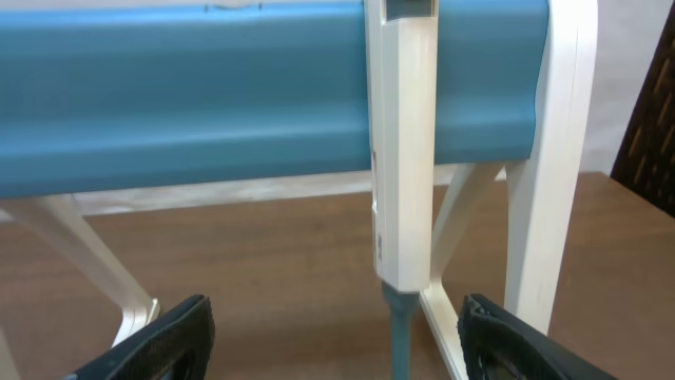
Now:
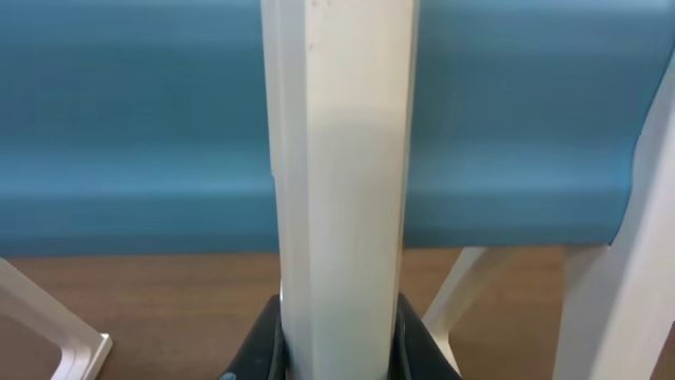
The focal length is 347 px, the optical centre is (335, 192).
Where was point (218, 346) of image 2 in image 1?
[255, 300]
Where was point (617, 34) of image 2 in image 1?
[516, 24]
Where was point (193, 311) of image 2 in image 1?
[229, 276]
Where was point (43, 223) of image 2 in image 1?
[185, 161]
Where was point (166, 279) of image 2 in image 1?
[200, 253]
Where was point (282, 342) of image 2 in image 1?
on the gripper
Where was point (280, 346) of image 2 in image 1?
on the gripper
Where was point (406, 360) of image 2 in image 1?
on the gripper
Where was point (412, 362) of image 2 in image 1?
on the gripper
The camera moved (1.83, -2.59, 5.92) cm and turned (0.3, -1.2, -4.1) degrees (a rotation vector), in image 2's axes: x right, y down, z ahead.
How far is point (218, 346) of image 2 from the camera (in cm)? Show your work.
In image 1: (255, 300)
Lens distortion: small
Without the rotation = (255, 300) rotated by (-0.3, 1.2, 4.1) degrees = (255, 296)
Parallax in y = 296 − 346 = -50 px
Pixels from centre = 296 − 192 = 104 px
Depth = (focal length × move down − pixels from centre × move ahead) / parallax = (347 × (-2.59) − 104 × 5.92) / (-50) = (-898.73 − 615.68) / (-50) = -1514.41 / (-50) = 30.3 cm
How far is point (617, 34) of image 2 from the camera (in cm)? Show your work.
In image 1: (516, 24)
Lens distortion: small
Without the rotation = (516, 24) rotated by (-0.3, 1.2, 4.1) degrees = (537, 38)
Parallax in x = 537 − 617 = -80 px
Pixels from centre = 537 − 335 = 202 px
Depth = (focal length × move right − pixels from centre × move ahead) / parallax = (347 × 1.83 − 202 × 5.92) / (-80) = (635.01 − 1195.84) / (-80) = -560.83 / (-80) = 7.0 cm
